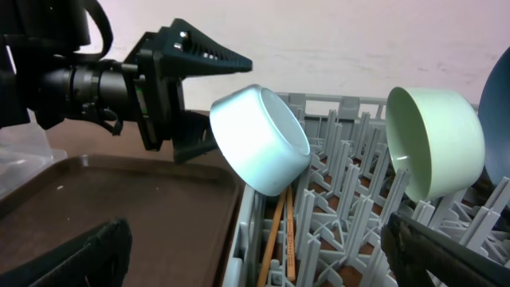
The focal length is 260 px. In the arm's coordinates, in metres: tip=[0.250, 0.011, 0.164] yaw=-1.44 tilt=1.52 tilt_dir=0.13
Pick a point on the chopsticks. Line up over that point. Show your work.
Chopsticks: pixel (273, 229)
Where the gripper would land: below the image
Gap right in the image ~ 0.023 m
Gap up in the image ~ 0.150 m
Image right, in the arm's axes = (cos(yaw), sin(yaw)) = (cos(-1.44), sin(-1.44)) = (0.130, -0.991)
Image up, in the arm's axes = (-sin(yaw), cos(yaw)) = (0.991, 0.130)
Move = gap right * image right + gap up * image up = 0.023 * (0.130, -0.991) + 0.150 * (0.991, 0.130) = (0.152, -0.003) m
Goal = tip + move = (0.250, 0.011) + (0.152, -0.003) = (0.402, 0.008) m
Length of the move = sqrt(0.152**2 + (-0.003)**2) = 0.152 m
Lined up before moving (within 0.02 m)? 0.152 >= 0.02, so no
